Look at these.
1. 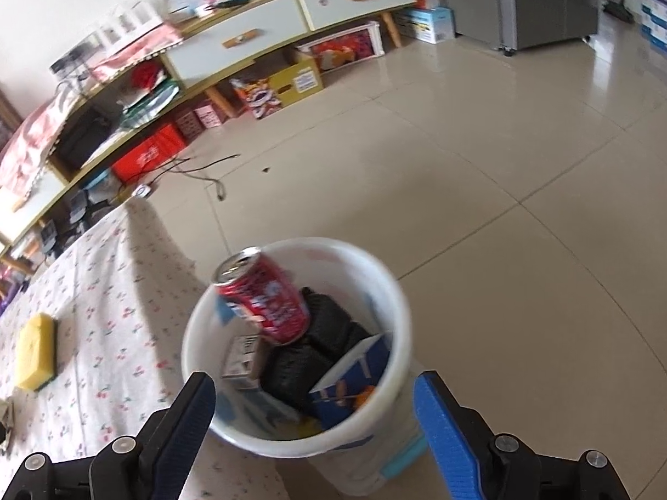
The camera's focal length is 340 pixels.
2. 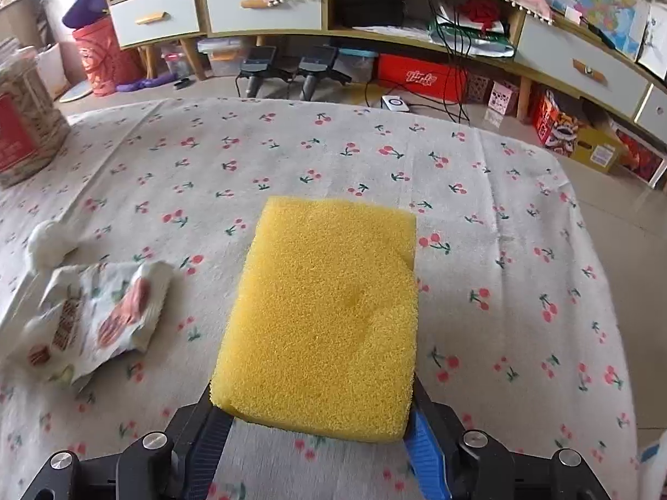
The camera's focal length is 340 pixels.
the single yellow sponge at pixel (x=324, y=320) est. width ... 2.3 in
